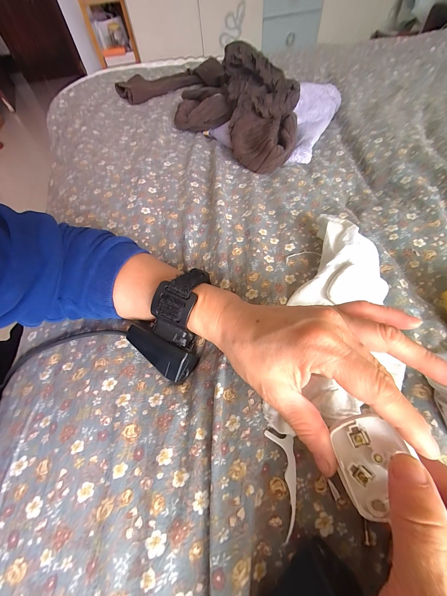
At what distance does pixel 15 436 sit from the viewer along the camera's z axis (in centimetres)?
20.2

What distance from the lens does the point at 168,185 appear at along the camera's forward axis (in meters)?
0.383

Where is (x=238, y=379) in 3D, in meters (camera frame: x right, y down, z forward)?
(0.013, 0.073, 0.211)

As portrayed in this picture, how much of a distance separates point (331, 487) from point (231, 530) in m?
0.077

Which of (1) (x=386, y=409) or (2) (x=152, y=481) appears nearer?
(1) (x=386, y=409)

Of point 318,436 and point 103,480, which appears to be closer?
point 318,436

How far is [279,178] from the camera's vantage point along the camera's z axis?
1.262 ft

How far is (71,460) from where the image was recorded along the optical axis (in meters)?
0.182

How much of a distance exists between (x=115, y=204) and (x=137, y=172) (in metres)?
0.079

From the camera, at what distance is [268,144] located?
35.6cm

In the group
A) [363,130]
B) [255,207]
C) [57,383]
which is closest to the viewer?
[57,383]

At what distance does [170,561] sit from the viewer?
146 mm

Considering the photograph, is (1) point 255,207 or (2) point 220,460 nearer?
(2) point 220,460

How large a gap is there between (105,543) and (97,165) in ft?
1.611

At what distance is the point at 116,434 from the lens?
0.189m

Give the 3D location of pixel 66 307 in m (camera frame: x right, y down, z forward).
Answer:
(-0.165, 0.010, 0.248)

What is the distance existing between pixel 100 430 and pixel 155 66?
0.995m

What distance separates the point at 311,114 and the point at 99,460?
62.7 cm

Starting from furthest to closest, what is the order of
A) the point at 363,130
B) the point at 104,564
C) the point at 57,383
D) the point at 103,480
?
the point at 363,130 → the point at 57,383 → the point at 103,480 → the point at 104,564

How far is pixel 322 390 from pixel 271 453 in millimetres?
64

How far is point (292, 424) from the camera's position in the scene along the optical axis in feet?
0.520

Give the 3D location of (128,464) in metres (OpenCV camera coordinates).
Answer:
(-0.072, 0.125, 0.178)

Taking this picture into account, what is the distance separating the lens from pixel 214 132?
47.2 centimetres
